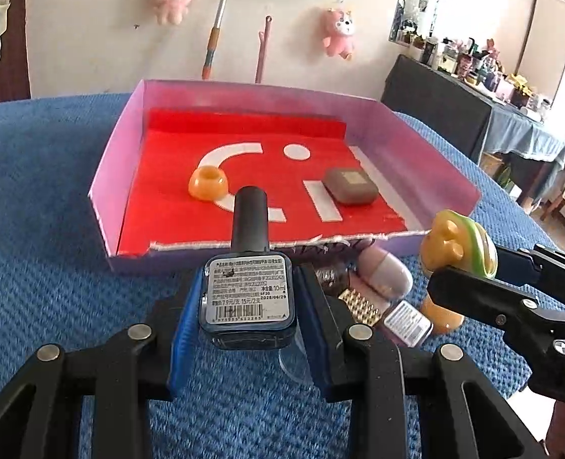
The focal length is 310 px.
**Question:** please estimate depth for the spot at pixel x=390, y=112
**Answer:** ~36.9 cm

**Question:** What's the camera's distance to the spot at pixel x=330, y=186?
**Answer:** ~31.2 cm

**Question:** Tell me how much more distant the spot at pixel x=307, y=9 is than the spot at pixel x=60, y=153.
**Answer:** ~85.8 cm

